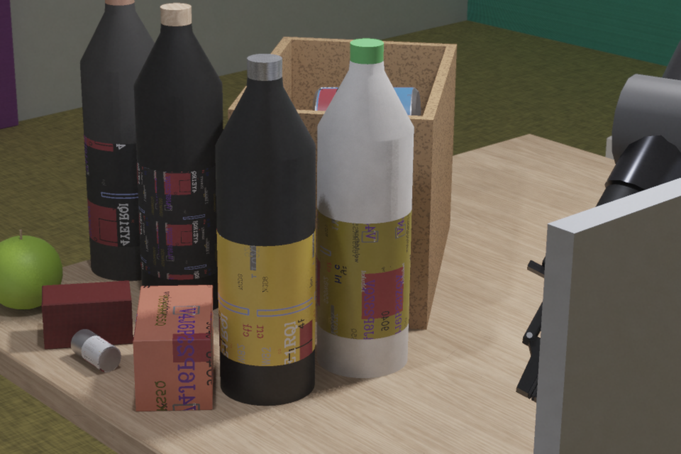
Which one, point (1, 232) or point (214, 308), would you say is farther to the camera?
point (1, 232)

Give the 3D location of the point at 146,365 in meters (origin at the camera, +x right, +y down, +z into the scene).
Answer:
(-0.171, 0.123, 1.339)

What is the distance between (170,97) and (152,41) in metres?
0.14

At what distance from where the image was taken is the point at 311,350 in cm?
137.8

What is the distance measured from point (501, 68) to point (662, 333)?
4.48m

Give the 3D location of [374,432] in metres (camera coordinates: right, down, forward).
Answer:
(0.029, 0.179, 1.324)

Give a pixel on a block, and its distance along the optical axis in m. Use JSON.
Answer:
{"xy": [86, 312], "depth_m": 1.466}

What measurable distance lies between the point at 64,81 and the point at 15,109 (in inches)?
8.63

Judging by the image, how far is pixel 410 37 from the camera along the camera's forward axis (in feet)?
18.98

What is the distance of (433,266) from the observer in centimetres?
156.1

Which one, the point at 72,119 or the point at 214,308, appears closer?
the point at 214,308

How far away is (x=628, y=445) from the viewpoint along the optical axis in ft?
3.13

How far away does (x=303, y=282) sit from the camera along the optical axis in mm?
1343

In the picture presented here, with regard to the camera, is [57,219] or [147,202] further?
[57,219]

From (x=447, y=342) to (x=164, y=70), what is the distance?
385 millimetres

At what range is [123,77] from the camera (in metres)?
1.55

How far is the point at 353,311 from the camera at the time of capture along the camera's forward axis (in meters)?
1.40

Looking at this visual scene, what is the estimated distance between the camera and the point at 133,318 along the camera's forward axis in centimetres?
154.3
